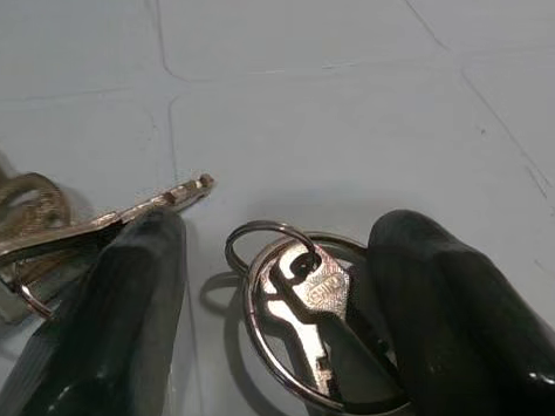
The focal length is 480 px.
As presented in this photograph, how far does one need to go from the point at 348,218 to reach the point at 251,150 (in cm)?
3.3

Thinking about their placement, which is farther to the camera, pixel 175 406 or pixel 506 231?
pixel 506 231

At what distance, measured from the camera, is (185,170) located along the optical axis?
4.71 inches

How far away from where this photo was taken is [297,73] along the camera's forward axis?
0.159m

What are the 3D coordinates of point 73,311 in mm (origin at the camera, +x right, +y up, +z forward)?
(-30, -15, 67)

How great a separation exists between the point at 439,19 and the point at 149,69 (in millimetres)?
132

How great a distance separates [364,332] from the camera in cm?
10.1

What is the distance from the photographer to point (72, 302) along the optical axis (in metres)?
0.071

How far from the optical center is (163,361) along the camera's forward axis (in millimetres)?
83

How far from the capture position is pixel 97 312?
0.064m

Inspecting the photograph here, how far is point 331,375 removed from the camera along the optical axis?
0.304 feet

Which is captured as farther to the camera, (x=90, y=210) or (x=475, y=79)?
(x=475, y=79)

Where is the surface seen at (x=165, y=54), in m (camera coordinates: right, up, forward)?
(-0.037, 0.051, 0.153)

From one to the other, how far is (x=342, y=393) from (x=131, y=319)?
0.168ft

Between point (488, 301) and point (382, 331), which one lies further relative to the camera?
point (382, 331)

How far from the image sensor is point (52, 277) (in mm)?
92
